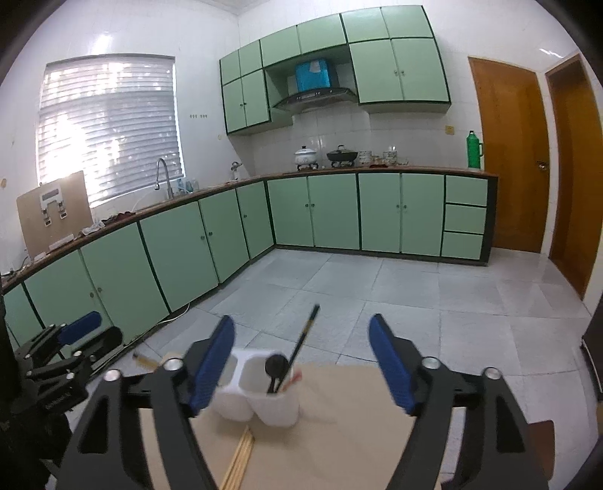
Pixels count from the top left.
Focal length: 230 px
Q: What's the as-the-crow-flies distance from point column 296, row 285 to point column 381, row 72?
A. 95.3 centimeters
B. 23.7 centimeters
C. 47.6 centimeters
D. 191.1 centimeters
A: D
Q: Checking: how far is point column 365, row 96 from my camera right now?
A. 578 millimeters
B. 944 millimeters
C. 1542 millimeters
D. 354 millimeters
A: C
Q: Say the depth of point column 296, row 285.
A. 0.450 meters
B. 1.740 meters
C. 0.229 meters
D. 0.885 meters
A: B
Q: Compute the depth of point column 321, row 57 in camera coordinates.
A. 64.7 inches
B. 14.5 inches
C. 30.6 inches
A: A
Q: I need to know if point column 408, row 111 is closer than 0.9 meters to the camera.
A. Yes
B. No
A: B
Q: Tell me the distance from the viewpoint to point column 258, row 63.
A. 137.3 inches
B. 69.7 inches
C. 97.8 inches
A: B
